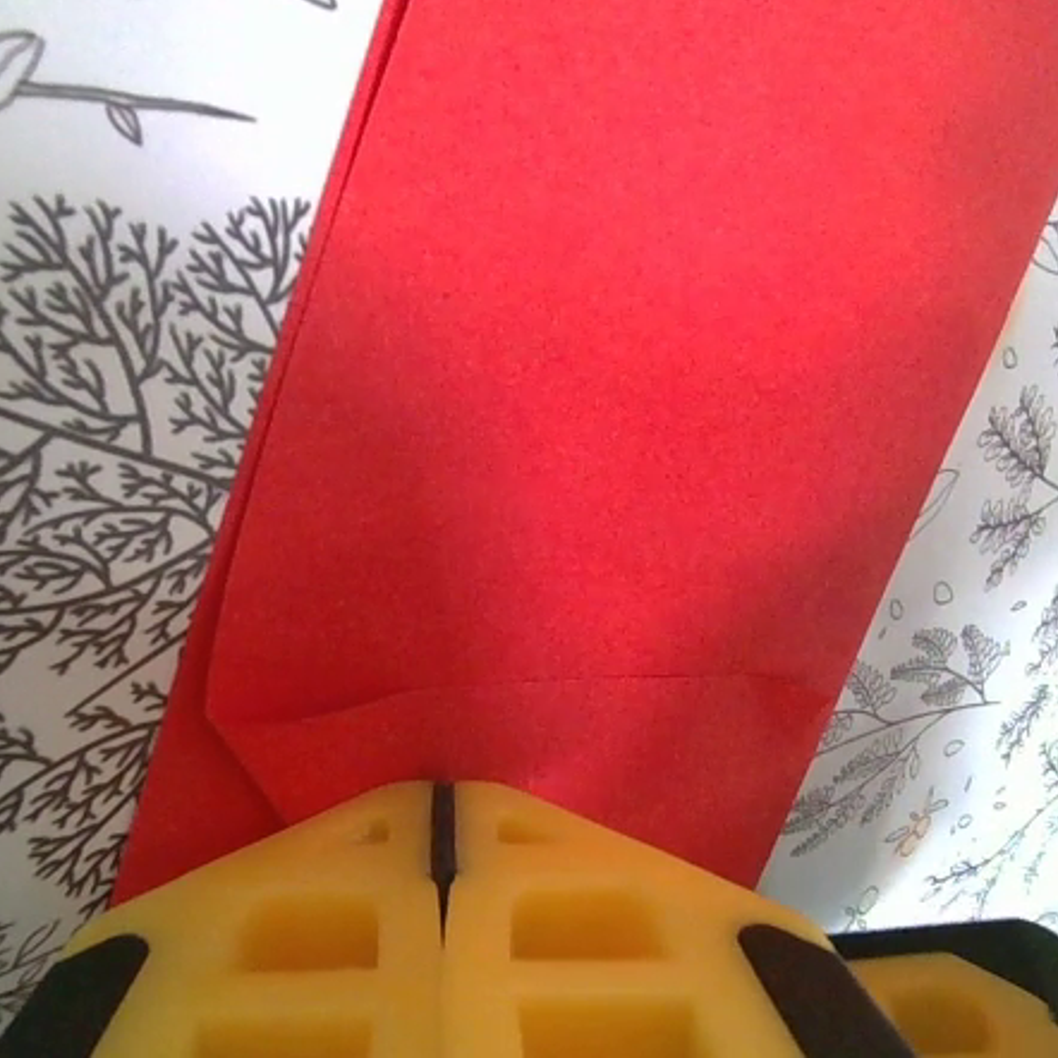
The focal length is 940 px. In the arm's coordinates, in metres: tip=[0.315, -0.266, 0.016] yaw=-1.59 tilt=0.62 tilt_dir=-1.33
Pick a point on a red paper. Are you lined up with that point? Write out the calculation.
Red paper: at (695, 183)
Where the gripper would land if lowered straight down: (431, 816)
Offset right in the picture ≈ 0.030 m
Offset up in the picture ≈ 0.062 m
Picture right, in the arm's axes = (cos(yaw), sin(yaw)) = (cos(-1.59), sin(-1.59)) = (-0.019, -1.000)
Picture up, in the arm's axes = (-sin(yaw), cos(yaw)) = (1.000, -0.019)
Move = offset right × picture right + offset up × picture up = 0.030 × (-0.019, -1.000) + 0.062 × (1.000, -0.019) = (0.061, -0.031) m
Target = tip + move = (0.315, -0.266) + (0.061, -0.031) = (0.376, -0.297) m
Distance to move = √(0.061² + (-0.031)²) = 0.068 m
Lined up (within 0.02 m)? 0.068 ≥ 0.02, so no
